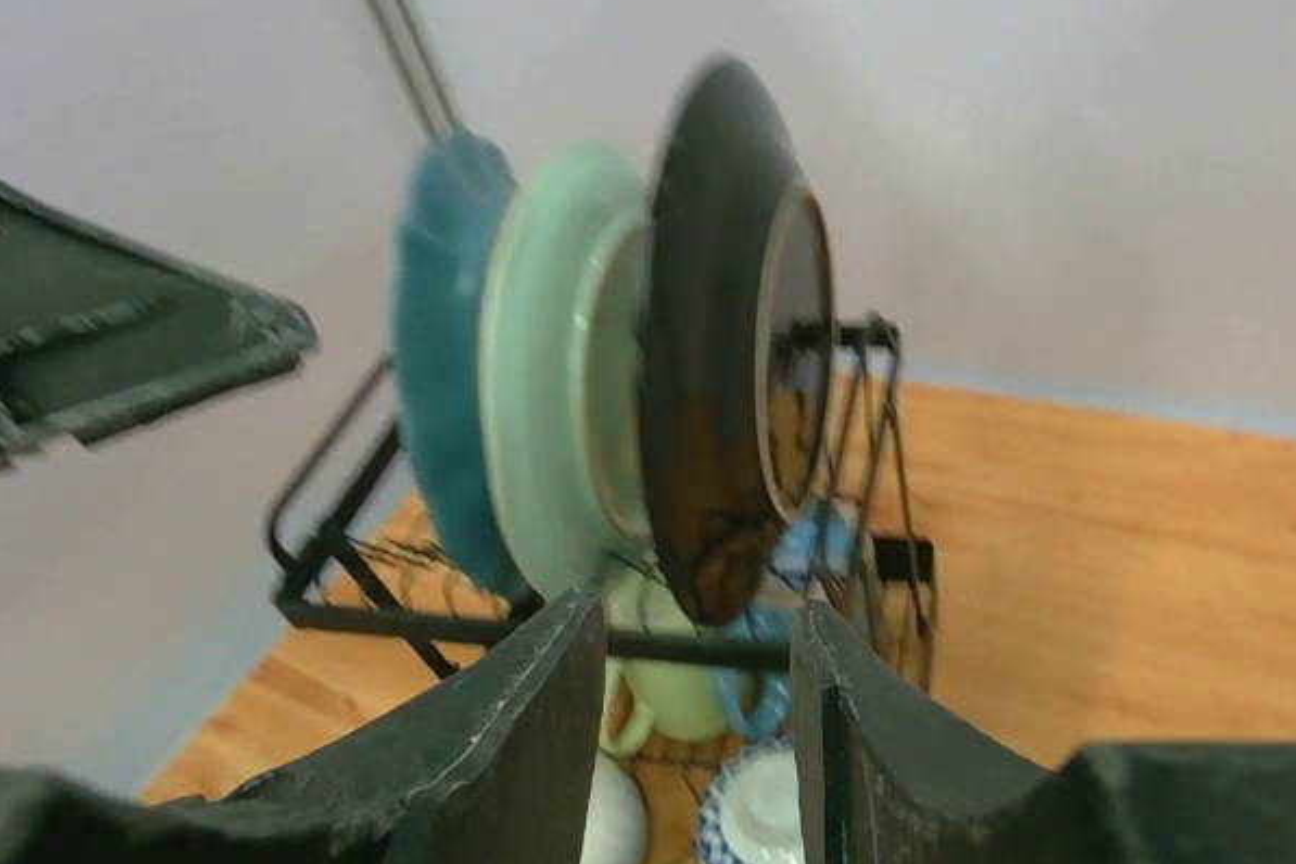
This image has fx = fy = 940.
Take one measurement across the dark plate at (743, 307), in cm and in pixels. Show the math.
Actual size ≈ 20.5 cm
Edges: (716, 623), (759, 82)
Size in the image = √((759 − 716)² + (623 − 82)²) = 543 px
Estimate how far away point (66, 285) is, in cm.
23.7
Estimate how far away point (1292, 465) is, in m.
0.664
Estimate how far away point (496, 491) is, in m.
0.332
